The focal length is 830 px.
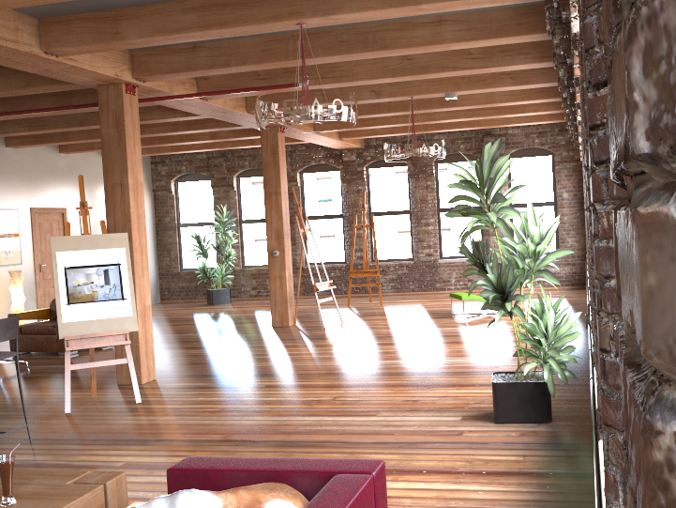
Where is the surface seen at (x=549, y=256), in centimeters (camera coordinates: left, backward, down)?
(-149, -578, 2)

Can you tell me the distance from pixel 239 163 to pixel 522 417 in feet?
42.6

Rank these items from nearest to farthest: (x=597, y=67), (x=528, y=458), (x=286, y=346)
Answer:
(x=597, y=67) < (x=528, y=458) < (x=286, y=346)

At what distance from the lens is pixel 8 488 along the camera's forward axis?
3.18 metres

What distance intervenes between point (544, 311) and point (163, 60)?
4579 mm

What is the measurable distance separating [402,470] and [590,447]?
1256mm

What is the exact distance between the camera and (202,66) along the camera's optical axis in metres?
8.28

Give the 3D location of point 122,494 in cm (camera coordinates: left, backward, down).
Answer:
(89, -348, 99)

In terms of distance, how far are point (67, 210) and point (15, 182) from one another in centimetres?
148

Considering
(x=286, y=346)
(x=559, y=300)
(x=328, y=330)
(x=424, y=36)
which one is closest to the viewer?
(x=559, y=300)

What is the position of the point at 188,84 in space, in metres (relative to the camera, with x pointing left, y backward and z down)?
(1.72, -9.70, -1.97)

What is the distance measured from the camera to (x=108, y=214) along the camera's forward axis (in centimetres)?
866

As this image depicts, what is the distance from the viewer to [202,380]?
8.67 m

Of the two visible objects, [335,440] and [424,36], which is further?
[424,36]

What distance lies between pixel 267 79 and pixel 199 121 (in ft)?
12.2

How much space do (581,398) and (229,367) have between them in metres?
4.18

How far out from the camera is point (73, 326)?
25.1 feet

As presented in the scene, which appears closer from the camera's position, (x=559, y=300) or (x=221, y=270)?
(x=559, y=300)

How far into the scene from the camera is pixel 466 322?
39.5ft

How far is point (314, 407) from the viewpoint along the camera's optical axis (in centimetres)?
702

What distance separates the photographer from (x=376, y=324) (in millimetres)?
12473

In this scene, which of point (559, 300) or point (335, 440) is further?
point (559, 300)

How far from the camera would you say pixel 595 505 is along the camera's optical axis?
10.8 feet
